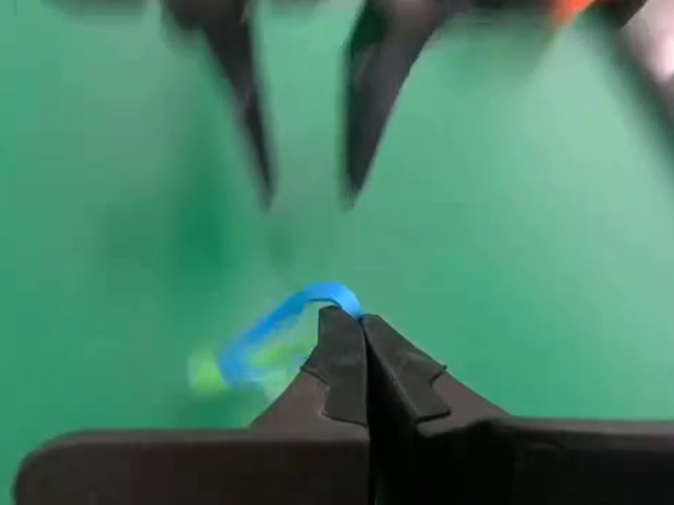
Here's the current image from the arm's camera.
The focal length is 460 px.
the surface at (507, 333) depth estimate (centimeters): 26.1
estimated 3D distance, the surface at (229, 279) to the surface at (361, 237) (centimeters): 7.9
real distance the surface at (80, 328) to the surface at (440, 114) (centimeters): 26.8
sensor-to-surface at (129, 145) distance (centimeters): 23.6
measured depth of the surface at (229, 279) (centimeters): 22.0
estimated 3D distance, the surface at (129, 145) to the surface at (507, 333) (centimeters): 23.1
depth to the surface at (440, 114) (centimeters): 33.1
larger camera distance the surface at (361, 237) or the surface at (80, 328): surface at (361, 237)
